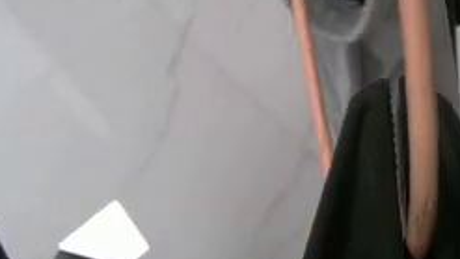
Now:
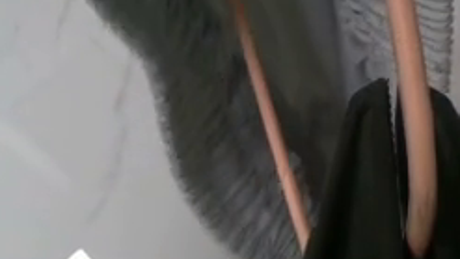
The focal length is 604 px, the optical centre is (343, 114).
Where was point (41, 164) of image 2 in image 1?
[93, 118]
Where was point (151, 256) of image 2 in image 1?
[191, 219]
